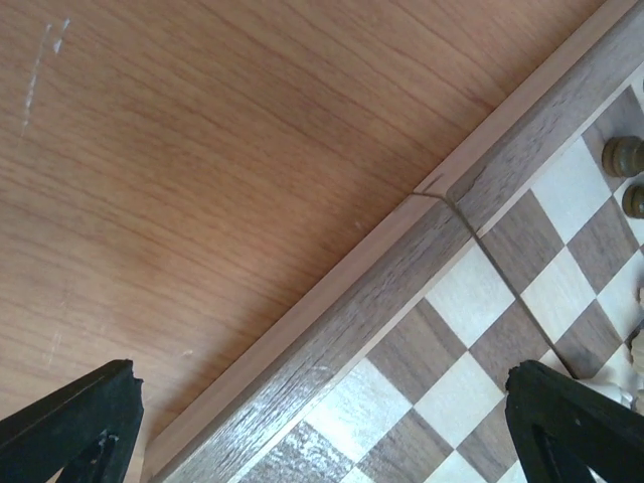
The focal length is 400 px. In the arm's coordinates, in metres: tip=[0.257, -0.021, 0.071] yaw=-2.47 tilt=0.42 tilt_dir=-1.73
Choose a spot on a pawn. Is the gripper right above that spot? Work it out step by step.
Pawn: at (622, 155)
Spot straight below the gripper: (282, 322)
Offset right in the image ≈ 0.132 m
Offset up in the image ≈ 0.059 m
Image right, in the arm's axes = (cos(yaw), sin(yaw)) = (cos(-2.47), sin(-2.47)) = (-0.783, -0.622)
Image up, in the arm's axes = (-sin(yaw), cos(yaw)) = (0.622, -0.783)
Move = offset right × image right + offset up × image up = 0.132 × (-0.783, -0.622) + 0.059 × (0.622, -0.783) = (-0.067, -0.128) m
New position = tip + move = (0.257, -0.021) + (-0.067, -0.128) = (0.190, -0.149) m
Length of the move = √((-0.067)² + (-0.128)²) = 0.144 m
Lined up (within 0.02 m)? 0.144 ≥ 0.02, so no
